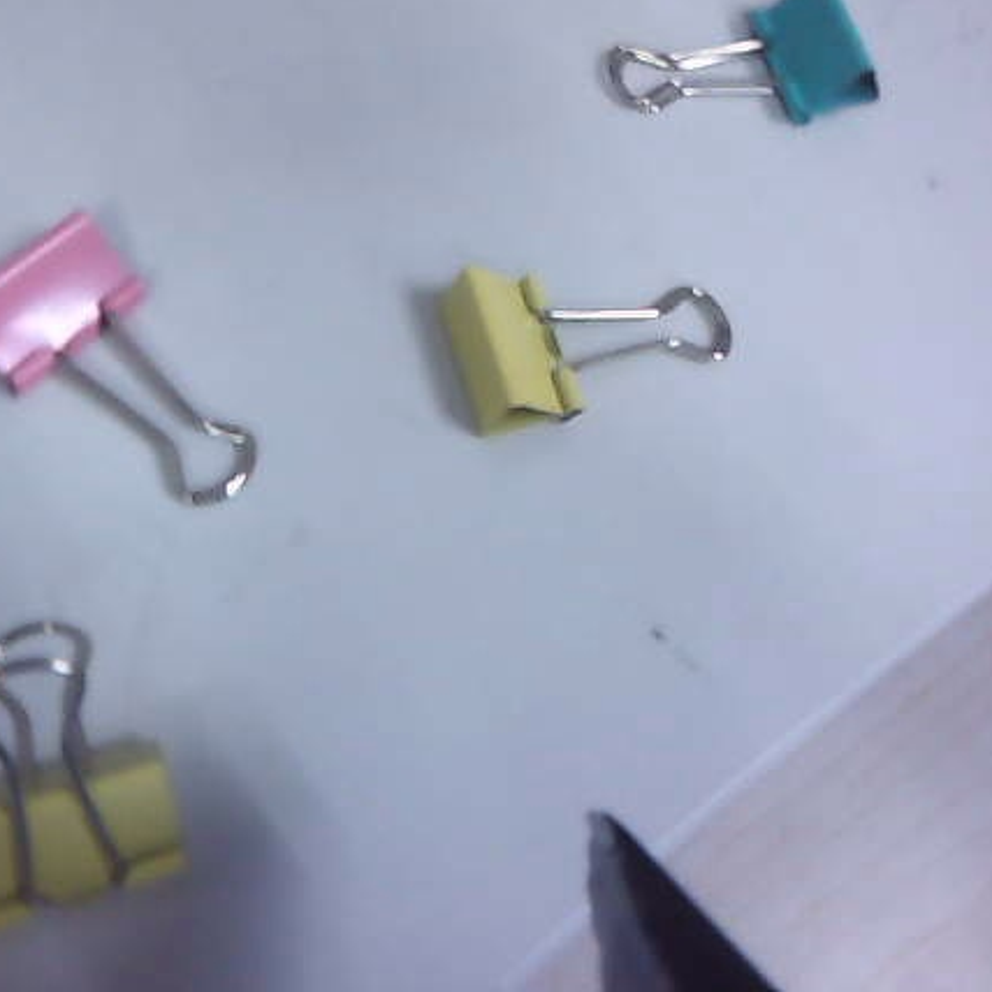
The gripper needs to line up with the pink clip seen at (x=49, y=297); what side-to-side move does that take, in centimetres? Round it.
left by 4 centimetres
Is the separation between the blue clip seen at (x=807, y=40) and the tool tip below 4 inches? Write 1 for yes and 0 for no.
0
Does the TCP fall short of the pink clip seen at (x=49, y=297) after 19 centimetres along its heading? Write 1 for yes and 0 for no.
0
